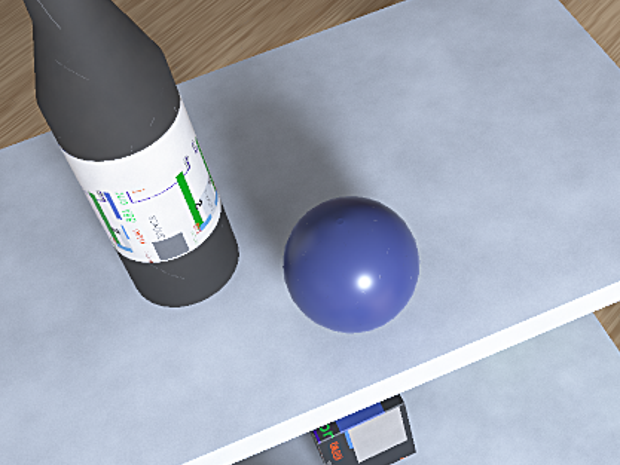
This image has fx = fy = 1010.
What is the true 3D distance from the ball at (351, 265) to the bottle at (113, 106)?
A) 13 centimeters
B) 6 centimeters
A
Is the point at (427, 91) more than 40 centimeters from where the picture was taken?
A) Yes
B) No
A
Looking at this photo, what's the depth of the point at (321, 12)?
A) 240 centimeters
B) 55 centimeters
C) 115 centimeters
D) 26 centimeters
C
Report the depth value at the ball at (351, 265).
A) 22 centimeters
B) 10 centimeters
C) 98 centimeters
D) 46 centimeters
D
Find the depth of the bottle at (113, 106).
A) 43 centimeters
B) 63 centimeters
A
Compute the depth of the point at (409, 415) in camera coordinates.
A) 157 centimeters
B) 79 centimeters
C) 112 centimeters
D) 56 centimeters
B
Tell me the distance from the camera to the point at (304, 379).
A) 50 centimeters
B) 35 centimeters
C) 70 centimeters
A
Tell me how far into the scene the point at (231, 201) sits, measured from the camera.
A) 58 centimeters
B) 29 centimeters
A
